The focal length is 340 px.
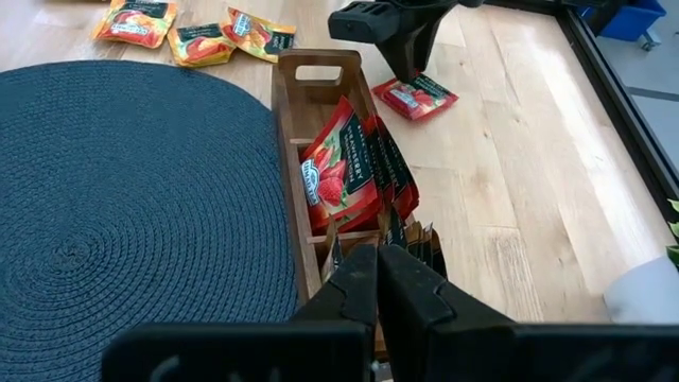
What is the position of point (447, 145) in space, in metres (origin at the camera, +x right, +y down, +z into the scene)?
(0.103, -0.046, 0.333)

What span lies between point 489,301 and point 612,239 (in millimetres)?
147

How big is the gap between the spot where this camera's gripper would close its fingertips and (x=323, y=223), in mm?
105

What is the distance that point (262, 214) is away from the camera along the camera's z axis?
26.3 cm

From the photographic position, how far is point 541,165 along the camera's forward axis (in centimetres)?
34.0

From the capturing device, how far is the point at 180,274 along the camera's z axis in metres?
0.231

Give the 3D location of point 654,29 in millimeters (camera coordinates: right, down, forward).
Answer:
(2107, -1103, 2279)

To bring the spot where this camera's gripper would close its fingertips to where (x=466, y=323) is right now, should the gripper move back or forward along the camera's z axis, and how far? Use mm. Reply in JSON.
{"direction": "back", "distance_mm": 52}

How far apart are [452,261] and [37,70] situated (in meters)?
0.396

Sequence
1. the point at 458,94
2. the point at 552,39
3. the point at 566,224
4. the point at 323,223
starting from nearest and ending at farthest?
the point at 323,223 → the point at 566,224 → the point at 458,94 → the point at 552,39

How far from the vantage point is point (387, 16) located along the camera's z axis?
0.263m

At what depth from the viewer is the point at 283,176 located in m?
0.260

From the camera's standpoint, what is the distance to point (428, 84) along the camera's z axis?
36.8 cm

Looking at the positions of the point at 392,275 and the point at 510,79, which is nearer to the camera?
the point at 392,275

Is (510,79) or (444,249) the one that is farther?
(510,79)

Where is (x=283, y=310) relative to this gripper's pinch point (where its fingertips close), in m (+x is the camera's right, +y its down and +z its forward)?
(-0.050, 0.061, 0.120)

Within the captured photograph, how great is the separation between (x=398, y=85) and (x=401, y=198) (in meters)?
0.205

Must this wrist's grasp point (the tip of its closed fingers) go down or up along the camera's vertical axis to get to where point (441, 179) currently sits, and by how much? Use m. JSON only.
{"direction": "up", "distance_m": 0.030}

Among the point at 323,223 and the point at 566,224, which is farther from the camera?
the point at 566,224

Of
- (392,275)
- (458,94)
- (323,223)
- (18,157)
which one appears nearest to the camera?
(392,275)

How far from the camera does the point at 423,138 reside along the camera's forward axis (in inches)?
13.12

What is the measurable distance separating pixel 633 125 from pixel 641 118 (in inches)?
0.57

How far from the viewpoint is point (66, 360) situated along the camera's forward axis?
196 millimetres

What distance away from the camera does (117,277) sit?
22.4cm

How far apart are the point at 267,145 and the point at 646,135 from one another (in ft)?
1.312

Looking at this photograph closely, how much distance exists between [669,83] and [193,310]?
2.761 metres

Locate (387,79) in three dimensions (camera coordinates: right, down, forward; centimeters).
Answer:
(5.0, -12.3, 37.0)
